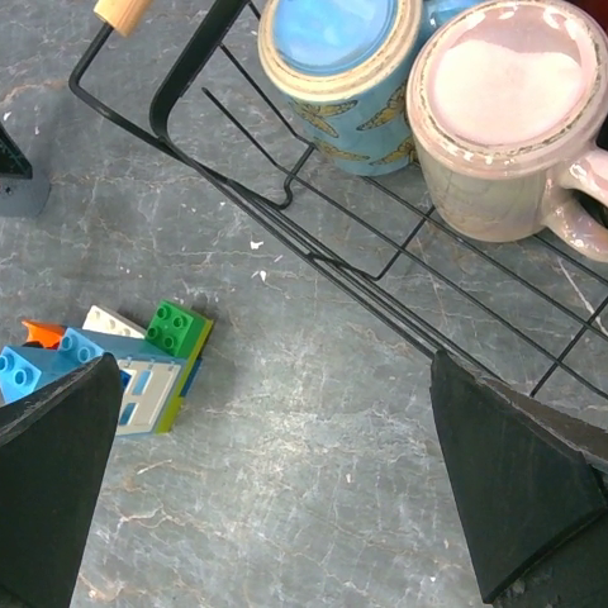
Input: In a left-right flipped copy of this image, is the cream mug at column 512, row 79 to the right or left of the gripper?
Output: Left
Input: Should a person facing the camera turn left to look at the cream mug at column 512, row 79?
Output: Yes
